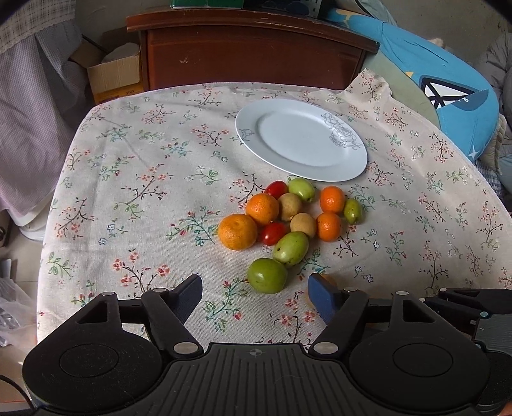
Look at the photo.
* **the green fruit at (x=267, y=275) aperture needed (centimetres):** 3.2
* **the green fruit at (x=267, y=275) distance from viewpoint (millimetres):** 183
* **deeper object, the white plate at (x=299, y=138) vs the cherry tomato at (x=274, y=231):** white plate
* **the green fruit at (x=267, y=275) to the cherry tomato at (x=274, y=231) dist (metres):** 0.048
